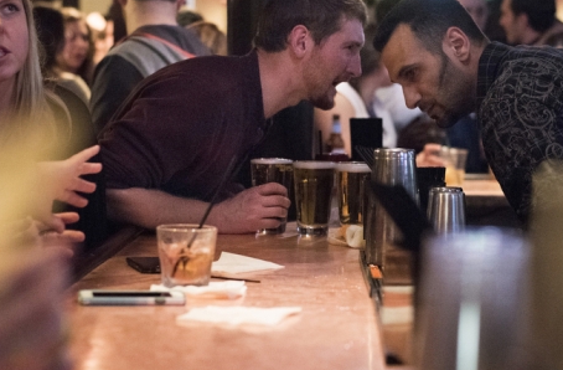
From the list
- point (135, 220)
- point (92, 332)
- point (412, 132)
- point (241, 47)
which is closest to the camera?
point (92, 332)

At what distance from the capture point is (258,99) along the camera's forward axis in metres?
2.76

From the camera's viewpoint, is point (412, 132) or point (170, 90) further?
point (412, 132)

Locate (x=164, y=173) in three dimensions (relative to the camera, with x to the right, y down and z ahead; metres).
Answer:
(-0.29, -0.03, 2.58)

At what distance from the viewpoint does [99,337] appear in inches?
52.0

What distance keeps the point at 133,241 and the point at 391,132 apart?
2375 millimetres

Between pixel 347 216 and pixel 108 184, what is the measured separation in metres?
0.58

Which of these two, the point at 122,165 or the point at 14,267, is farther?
the point at 122,165

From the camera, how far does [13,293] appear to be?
85 centimetres

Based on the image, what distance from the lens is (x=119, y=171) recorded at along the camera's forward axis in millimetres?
2480

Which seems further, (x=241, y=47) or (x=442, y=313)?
(x=241, y=47)

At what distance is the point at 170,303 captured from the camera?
1.52 metres

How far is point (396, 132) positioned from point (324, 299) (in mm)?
3304

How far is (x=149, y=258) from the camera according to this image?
6.23 ft

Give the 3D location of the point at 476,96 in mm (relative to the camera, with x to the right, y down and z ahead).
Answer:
(486, -221, 2612)

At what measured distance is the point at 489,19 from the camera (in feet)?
21.5

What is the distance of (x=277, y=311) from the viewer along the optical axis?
1462 millimetres

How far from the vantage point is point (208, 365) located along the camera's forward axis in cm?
119

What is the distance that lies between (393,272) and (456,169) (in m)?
2.60

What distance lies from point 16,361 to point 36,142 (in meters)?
1.39

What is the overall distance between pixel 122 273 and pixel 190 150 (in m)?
0.83

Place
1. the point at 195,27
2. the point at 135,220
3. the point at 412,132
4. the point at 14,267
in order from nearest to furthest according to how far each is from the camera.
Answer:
the point at 14,267 → the point at 135,220 → the point at 412,132 → the point at 195,27

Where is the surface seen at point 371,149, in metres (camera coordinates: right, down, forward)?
(0.20, -0.08, 2.37)
